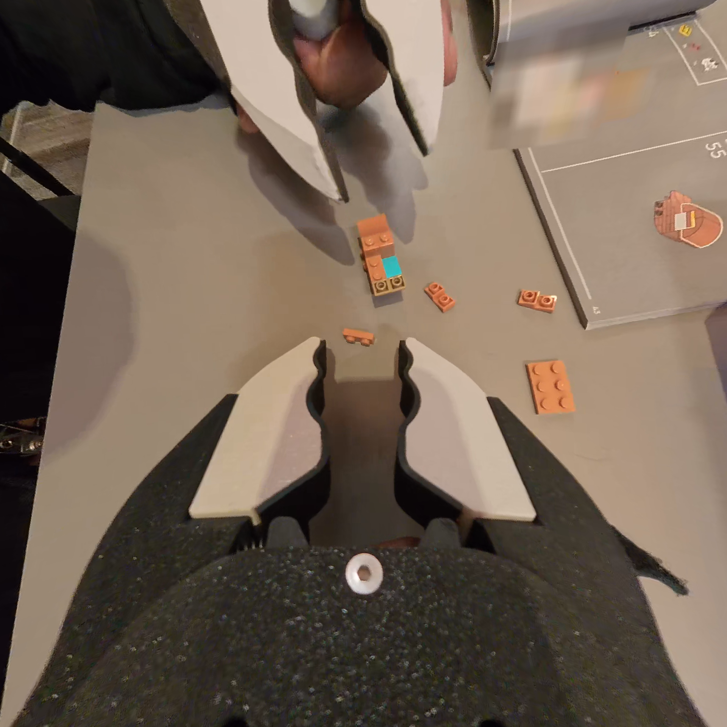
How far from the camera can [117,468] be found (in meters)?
0.162

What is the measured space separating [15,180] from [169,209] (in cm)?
203.5

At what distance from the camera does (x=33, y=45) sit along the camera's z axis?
0.699 ft

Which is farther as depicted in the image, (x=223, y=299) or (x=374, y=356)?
(x=223, y=299)

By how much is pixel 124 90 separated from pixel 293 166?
22.4 centimetres

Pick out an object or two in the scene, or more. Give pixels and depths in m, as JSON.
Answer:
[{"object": "studded brown-and-teal brick assembly", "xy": [379, 255], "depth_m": 0.158}]

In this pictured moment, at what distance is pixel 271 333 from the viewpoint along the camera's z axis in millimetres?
172

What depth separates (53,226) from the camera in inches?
8.91

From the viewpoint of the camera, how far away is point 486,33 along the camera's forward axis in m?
0.215

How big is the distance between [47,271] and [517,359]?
298 mm

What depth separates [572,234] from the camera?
0.526 ft

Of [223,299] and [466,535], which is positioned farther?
[223,299]

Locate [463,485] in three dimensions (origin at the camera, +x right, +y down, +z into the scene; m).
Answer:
(0.022, 0.027, 0.068)

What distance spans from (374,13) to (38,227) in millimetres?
257

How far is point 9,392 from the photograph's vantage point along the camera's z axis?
0.554 feet

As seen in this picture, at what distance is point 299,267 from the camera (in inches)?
7.17

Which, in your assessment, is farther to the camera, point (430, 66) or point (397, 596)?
point (430, 66)

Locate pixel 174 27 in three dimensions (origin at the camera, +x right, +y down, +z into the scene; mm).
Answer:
(-121, -215, 195)
